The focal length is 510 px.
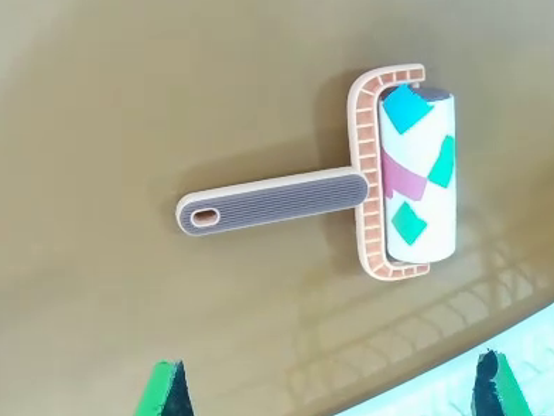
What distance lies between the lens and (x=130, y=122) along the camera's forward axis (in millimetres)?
283

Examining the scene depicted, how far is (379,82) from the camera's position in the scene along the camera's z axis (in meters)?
0.28

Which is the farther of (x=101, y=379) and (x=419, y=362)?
(x=419, y=362)

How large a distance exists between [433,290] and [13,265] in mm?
296

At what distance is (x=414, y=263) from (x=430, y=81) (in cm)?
12.1

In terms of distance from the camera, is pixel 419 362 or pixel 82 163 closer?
pixel 82 163

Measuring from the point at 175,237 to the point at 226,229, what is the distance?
38 mm

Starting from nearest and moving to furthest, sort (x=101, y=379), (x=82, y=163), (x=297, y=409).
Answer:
(x=82, y=163), (x=101, y=379), (x=297, y=409)

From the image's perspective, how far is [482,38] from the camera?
1.046 ft

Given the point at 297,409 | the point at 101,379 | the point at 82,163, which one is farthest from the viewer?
the point at 297,409

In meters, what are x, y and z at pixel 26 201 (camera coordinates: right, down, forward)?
(-0.149, -0.005, 0.279)

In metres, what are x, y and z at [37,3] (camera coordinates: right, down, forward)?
(-0.134, -0.113, 0.248)

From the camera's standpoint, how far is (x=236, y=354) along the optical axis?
346mm

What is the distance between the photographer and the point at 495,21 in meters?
0.32

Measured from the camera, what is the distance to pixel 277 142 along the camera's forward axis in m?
0.31

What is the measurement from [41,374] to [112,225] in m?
0.12

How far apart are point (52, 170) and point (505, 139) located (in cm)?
30.6

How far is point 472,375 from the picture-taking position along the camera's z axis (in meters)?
0.39

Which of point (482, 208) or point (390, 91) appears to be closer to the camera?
point (390, 91)

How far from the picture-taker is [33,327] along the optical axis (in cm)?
30.2

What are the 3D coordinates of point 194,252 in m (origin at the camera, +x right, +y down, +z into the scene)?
(-0.052, 0.027, 0.316)

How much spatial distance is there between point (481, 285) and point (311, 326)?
0.14m

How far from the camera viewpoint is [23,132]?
268mm
